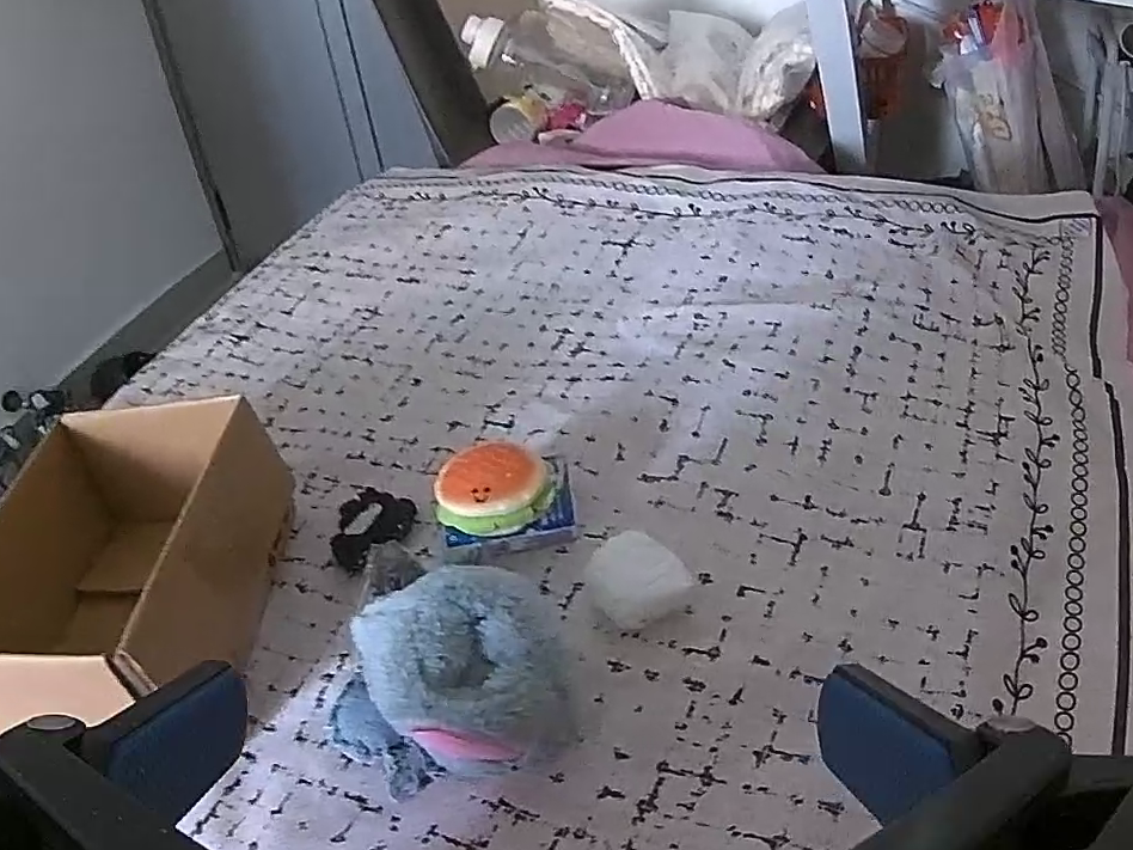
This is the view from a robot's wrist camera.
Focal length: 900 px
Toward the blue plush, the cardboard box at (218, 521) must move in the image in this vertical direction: down.
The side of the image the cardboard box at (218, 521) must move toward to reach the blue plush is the right.
